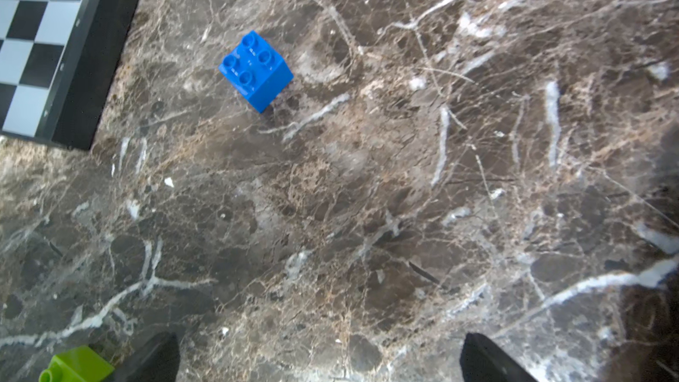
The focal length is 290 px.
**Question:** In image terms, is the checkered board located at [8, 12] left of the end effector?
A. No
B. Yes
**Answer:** B.

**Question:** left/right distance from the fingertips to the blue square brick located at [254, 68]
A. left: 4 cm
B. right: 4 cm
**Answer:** A.

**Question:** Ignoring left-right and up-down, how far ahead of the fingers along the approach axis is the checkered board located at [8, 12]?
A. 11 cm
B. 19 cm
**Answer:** B.

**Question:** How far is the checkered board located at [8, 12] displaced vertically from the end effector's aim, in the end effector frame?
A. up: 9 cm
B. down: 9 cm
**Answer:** A.

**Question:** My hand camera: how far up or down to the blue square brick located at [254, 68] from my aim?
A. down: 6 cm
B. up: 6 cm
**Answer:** B.

